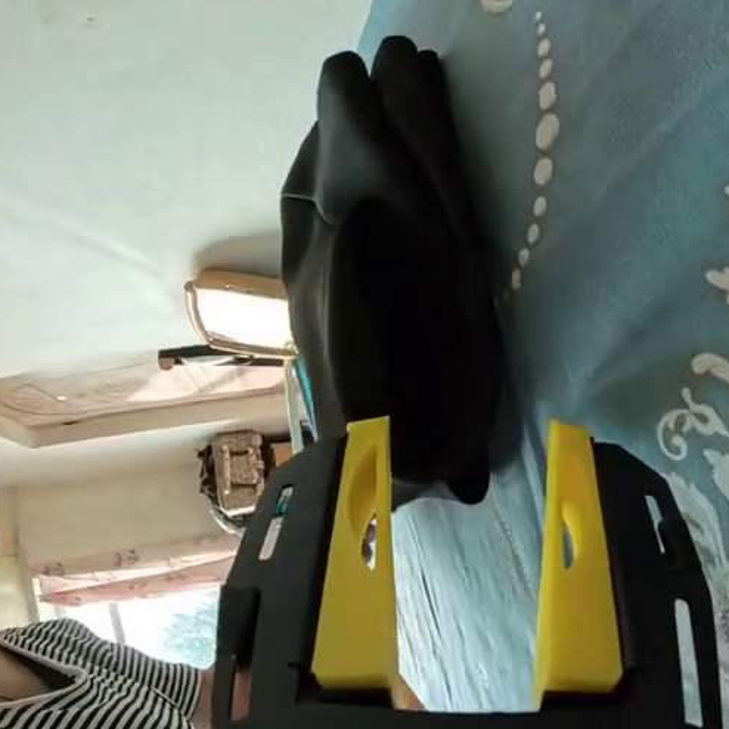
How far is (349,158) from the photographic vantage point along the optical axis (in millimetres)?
269

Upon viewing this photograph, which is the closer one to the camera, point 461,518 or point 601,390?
point 601,390

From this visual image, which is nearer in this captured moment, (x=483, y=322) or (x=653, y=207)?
(x=653, y=207)

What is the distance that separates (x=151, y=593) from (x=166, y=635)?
46.6 centimetres

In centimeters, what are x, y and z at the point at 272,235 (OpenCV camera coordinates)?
(-21.0, -28.5, 91.3)

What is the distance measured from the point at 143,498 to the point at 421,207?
3363 mm

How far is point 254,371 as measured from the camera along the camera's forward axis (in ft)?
6.121

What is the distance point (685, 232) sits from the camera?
0.097 meters

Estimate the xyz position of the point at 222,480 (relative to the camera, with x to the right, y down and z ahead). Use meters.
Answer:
(-0.842, 0.629, 2.298)

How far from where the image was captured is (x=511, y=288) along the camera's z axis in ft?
0.666

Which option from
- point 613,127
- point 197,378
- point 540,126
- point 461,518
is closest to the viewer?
point 613,127

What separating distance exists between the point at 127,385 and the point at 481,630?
6.125 feet

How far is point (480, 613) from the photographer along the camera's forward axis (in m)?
0.265

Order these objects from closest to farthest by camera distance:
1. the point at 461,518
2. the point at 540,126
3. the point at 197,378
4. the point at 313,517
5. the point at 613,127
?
the point at 313,517 < the point at 613,127 < the point at 540,126 < the point at 461,518 < the point at 197,378

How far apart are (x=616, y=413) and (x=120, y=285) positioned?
1122 millimetres

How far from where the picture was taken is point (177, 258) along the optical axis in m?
0.927

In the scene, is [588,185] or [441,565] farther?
[441,565]

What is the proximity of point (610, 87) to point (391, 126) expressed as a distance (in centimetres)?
15.2

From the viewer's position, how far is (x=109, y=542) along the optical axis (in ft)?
9.026

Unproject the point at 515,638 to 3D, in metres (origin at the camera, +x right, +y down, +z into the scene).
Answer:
(0.090, 0.174, 0.212)

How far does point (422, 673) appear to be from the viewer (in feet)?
1.468

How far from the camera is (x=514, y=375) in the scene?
204 mm

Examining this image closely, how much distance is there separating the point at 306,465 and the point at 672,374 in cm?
11.3
